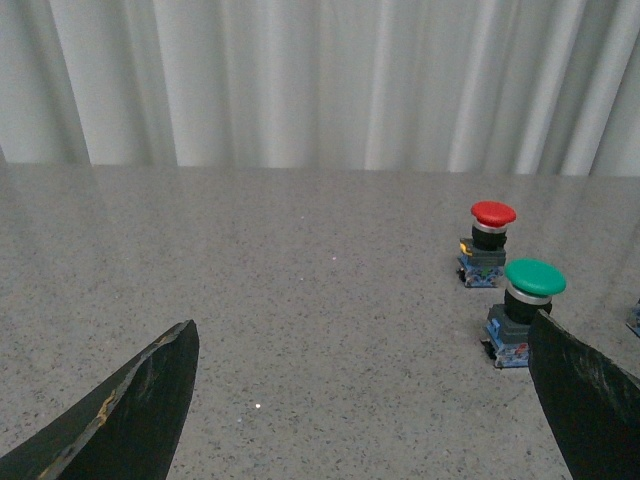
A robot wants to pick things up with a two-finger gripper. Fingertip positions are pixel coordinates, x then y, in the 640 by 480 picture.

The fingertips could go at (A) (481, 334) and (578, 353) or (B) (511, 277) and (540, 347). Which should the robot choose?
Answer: B

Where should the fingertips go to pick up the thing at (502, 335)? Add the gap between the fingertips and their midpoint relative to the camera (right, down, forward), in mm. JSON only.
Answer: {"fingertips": [[479, 294], [571, 323]], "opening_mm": 60, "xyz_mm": [143, 44, 279]}

